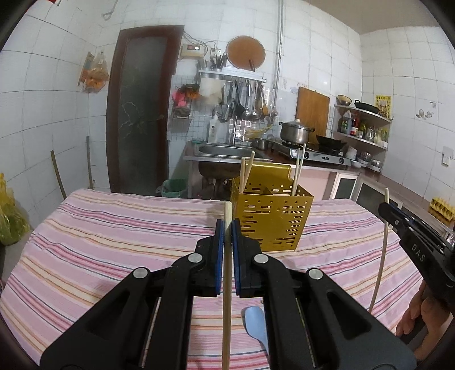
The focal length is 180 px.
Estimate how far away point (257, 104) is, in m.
1.46
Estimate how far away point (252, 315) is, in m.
0.19
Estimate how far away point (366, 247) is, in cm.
33.5
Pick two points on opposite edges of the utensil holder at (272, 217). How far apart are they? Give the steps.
True span ≈ 18.5 cm
Edge pixels: (272, 163), (272, 251)
Span in the image = 251 − 163 = 88 px
